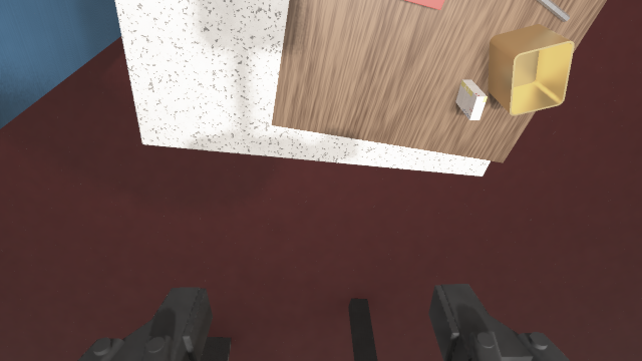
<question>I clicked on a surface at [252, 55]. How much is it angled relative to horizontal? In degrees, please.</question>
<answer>approximately 0 degrees</answer>
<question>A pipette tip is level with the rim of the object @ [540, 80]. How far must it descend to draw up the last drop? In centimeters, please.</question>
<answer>approximately 6 cm</answer>
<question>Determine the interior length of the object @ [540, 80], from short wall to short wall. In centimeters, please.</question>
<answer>approximately 7 cm</answer>
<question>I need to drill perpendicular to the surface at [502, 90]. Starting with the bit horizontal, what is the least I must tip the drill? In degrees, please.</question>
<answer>approximately 0 degrees</answer>
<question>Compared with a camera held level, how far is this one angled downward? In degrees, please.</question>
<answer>approximately 52 degrees</answer>
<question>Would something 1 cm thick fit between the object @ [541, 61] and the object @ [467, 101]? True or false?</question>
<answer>true</answer>
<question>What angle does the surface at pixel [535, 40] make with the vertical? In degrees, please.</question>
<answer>approximately 0 degrees</answer>
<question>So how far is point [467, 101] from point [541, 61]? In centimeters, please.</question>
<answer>approximately 10 cm</answer>
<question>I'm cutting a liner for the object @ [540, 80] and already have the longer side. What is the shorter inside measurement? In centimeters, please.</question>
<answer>approximately 6 cm</answer>
